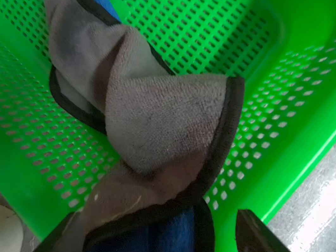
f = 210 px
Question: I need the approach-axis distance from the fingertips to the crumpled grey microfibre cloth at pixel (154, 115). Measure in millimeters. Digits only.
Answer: 53

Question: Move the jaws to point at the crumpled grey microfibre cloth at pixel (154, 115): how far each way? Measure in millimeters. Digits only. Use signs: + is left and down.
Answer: 4, -19

